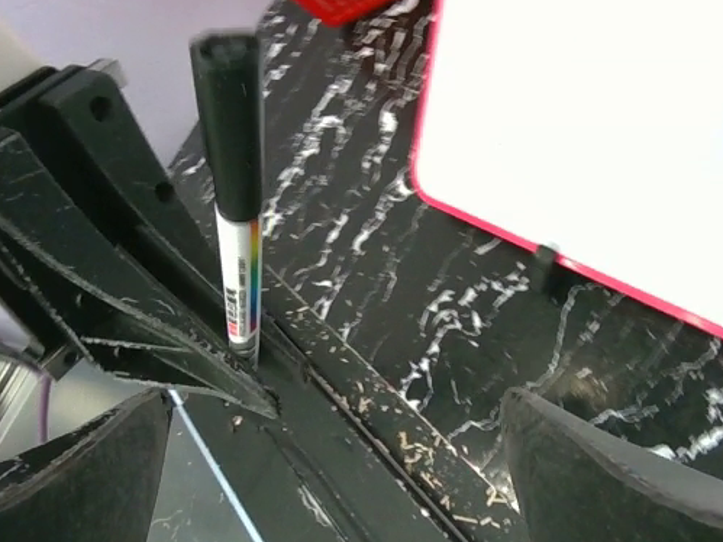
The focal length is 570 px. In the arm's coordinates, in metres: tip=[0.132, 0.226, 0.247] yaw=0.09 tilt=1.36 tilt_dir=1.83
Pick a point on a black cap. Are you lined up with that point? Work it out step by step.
Black cap: at (225, 58)
Where the gripper would land if lowered straight down: (602, 499)
Offset right in the image ≈ 0.036 m (measured parallel to the ground, though from here the point appears left of the landing spot)
Offset up in the image ≈ 0.034 m
Image right, in the arm's axes = (cos(yaw), sin(yaw)) = (cos(0.09), sin(0.09)) = (0.996, 0.090)
Image up, in the arm's axes = (-sin(yaw), cos(yaw)) = (-0.090, 0.996)
Move = offset right × image right + offset up × image up = 0.036 × (0.996, 0.090) + 0.034 × (-0.090, 0.996) = (0.033, 0.037) m
Goal = tip + move = (0.132, 0.226) + (0.033, 0.037) = (0.165, 0.263) m
Length of the move = √(0.033² + 0.037²) = 0.050 m
Lined up (within 0.02 m)? 0.050 ≥ 0.02, so no
